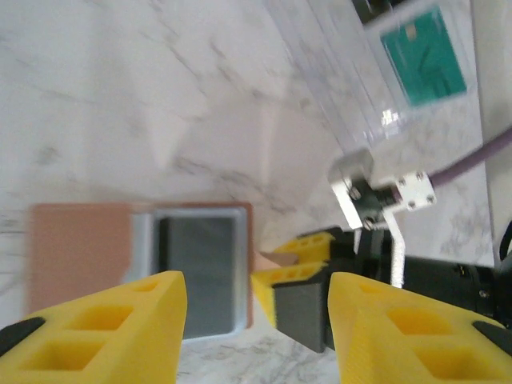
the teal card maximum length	0.081 m.
